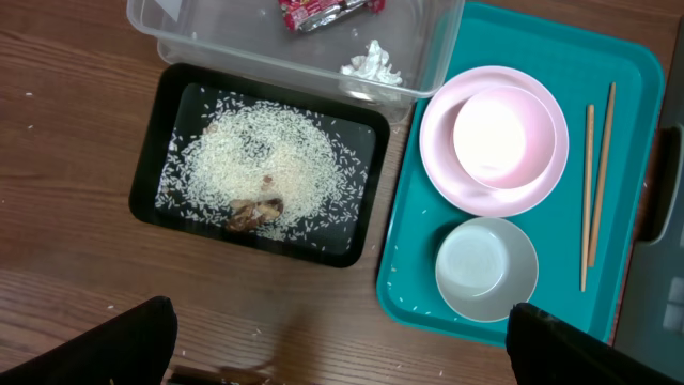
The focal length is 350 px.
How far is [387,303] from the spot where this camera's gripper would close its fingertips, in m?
0.348

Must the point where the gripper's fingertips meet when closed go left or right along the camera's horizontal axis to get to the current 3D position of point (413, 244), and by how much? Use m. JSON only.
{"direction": "right", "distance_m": 0.089}

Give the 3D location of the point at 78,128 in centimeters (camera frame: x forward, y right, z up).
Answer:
(42.3, -32.5, 7.9)

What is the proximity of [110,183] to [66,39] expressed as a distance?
0.612 feet

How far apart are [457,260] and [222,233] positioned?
0.963 feet

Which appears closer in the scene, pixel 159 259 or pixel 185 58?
pixel 185 58

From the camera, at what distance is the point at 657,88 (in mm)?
440

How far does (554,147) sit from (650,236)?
19.8cm

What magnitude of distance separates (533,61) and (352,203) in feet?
0.987

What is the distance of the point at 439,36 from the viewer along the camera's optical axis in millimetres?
376

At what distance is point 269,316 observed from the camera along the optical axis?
1.412ft

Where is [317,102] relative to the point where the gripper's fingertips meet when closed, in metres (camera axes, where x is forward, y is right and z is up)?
(0.310, -0.028, 0.140)

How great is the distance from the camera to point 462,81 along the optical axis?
0.423 metres

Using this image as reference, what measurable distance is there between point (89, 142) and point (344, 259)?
346mm

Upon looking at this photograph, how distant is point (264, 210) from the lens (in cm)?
40.7

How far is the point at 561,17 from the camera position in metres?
0.455

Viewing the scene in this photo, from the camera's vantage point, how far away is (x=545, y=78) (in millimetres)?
449

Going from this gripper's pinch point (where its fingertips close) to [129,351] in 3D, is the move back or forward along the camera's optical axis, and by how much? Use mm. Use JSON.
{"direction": "back", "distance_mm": 20}

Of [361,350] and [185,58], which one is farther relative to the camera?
[361,350]

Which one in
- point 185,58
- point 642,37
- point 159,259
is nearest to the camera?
point 185,58

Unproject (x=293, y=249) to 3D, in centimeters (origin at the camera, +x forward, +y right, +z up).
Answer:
(43.1, -6.1, -7.0)

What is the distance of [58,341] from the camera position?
418 millimetres

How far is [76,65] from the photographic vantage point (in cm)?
42.4

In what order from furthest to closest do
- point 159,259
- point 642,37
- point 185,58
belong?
point 642,37
point 159,259
point 185,58

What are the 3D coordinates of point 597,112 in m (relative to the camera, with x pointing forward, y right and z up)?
(0.450, 0.334, 0.106)

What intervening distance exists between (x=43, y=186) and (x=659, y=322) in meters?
0.754
